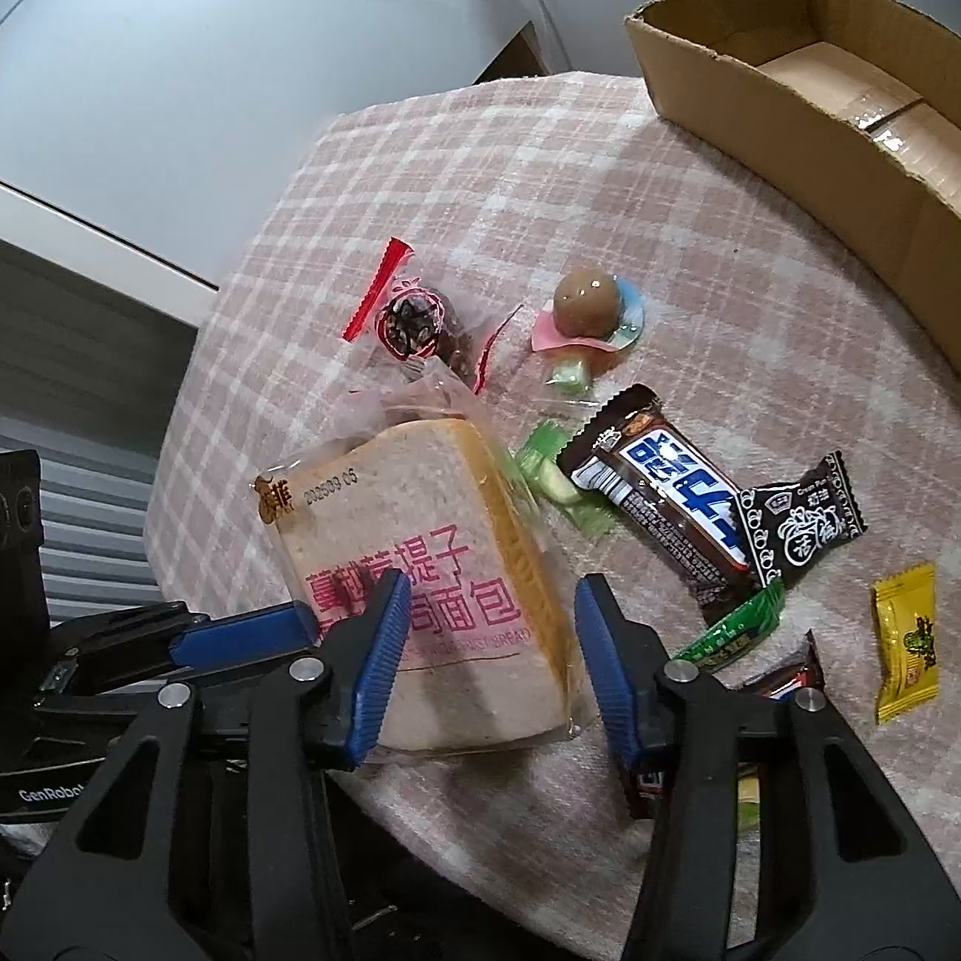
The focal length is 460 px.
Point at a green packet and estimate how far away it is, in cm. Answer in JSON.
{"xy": [593, 515], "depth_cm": 15.2}
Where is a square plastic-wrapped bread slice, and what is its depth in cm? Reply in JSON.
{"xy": [425, 502], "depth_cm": 11.8}
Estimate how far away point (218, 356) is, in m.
0.31
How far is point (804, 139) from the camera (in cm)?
9.3
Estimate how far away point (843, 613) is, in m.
0.11
